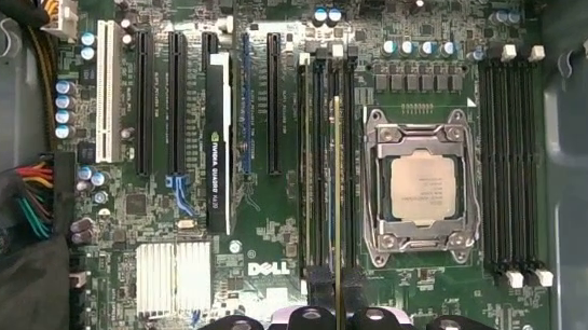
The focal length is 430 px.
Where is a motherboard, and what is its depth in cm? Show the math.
Position in the image: (270, 127)
Edge pixels: (78, 163), (542, 145)
Apparent size = √((542 - 78)² + (163 - 145)²) = 464 px
Actual size ≈ 30.5 cm
Depth = focal length · actual size / apparent size = 430 · 30.5 / 464 = 28.3 cm
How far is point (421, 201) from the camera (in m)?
0.277
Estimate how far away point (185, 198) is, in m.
0.259
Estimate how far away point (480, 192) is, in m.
0.289
